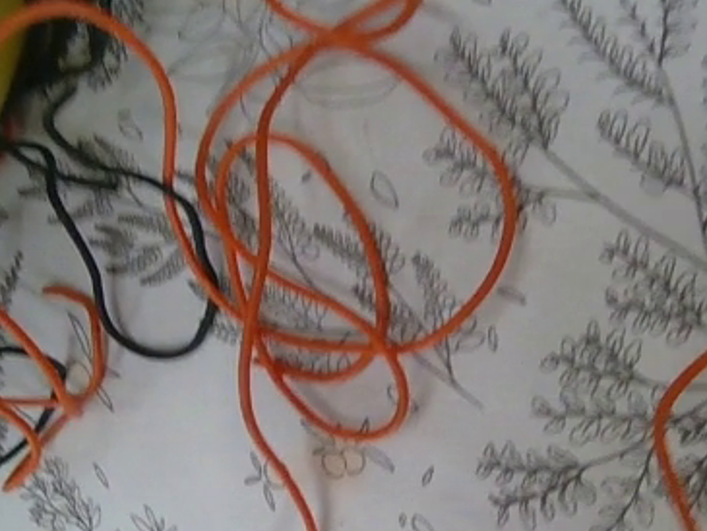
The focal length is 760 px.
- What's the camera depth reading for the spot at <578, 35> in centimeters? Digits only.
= 12
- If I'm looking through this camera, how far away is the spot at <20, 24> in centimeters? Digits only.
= 15
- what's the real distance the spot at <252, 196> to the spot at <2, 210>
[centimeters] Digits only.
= 6
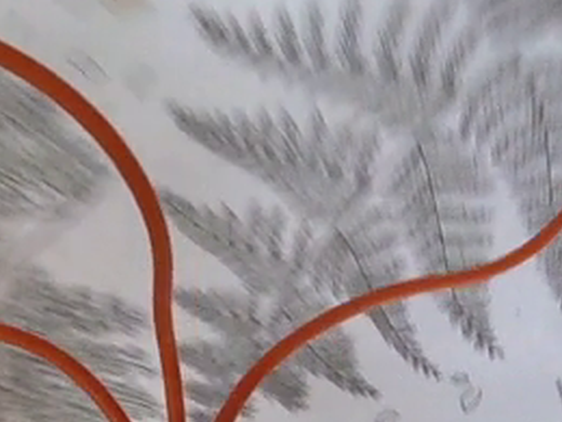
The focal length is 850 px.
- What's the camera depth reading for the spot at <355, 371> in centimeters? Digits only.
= 17
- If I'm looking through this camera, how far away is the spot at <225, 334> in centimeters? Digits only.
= 18
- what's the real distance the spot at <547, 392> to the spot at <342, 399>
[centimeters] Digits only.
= 4
